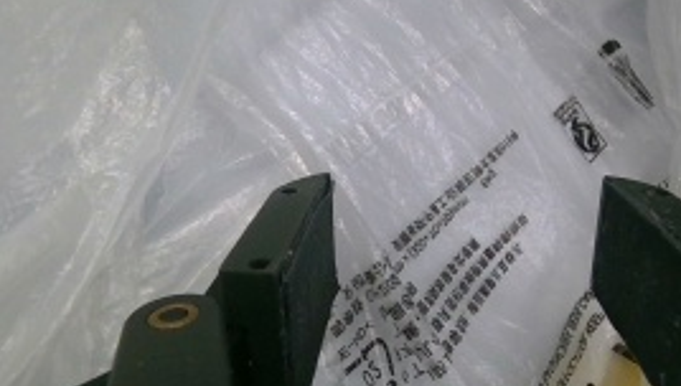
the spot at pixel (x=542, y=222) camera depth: 160 millimetres
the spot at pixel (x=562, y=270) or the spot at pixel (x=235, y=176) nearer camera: the spot at pixel (x=235, y=176)
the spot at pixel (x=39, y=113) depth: 122 millimetres
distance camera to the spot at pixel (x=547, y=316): 149 millimetres
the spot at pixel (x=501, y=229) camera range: 154 millimetres
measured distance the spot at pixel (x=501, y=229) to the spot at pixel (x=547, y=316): 28 millimetres
